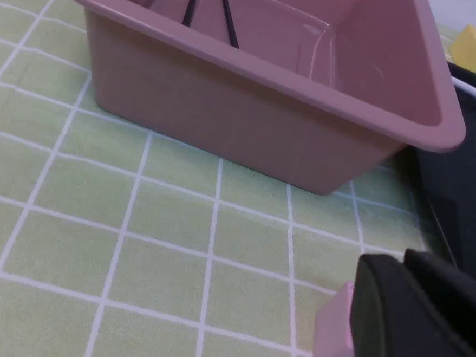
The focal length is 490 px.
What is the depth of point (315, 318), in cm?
25.2
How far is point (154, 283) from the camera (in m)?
0.234
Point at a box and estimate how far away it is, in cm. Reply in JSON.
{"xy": [238, 107], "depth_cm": 26.1}
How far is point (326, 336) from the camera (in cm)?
23.2
